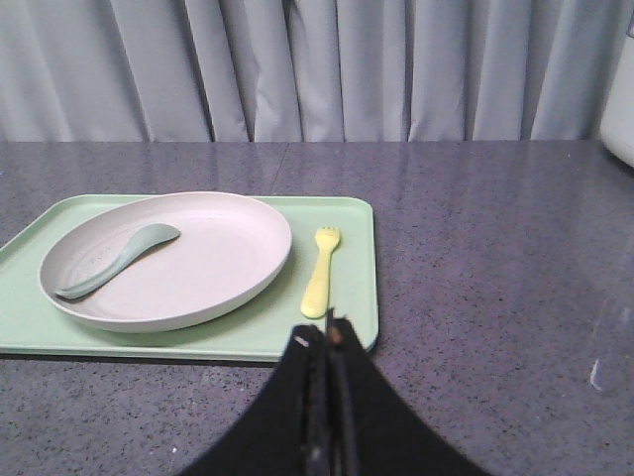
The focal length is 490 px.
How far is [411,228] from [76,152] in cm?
56.5

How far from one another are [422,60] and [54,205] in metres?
0.55

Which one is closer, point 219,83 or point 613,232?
point 613,232

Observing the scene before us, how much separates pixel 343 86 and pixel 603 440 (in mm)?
602

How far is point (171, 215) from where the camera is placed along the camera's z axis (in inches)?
21.61

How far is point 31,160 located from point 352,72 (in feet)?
1.70

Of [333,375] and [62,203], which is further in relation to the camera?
[62,203]

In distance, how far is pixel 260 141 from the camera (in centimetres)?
82.3

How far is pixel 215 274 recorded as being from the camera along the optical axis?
1.517 ft

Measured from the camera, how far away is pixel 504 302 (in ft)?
1.38

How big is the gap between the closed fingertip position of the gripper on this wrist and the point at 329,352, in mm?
22

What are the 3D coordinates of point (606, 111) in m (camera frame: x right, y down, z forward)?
(0.401, -0.157, 0.673)

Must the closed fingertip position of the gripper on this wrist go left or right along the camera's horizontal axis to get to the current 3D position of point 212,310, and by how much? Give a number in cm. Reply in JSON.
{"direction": "left", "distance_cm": 8.1}

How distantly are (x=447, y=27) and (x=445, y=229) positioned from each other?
0.34 metres

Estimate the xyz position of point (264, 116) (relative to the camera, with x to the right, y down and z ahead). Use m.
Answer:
(-0.080, -0.181, 0.802)

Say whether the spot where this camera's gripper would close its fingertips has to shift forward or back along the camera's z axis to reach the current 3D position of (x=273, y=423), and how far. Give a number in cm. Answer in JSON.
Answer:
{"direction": "back", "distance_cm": 4.3}

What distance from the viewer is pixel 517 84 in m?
0.74

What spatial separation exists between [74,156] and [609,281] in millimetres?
741

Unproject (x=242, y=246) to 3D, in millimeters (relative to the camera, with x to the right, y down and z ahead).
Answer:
(-74, 21, 505)

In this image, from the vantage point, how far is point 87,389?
352 mm

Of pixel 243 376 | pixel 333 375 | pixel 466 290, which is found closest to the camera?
pixel 333 375

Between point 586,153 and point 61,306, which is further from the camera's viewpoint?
point 586,153

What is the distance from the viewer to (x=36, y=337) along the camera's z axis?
0.40m

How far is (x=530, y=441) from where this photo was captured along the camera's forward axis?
0.995 ft

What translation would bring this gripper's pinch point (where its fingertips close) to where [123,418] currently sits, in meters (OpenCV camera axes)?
(-0.130, 0.096, 0.211)

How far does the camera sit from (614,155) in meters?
0.66

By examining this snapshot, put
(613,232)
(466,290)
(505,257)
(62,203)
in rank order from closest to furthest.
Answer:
(466,290) → (505,257) → (613,232) → (62,203)
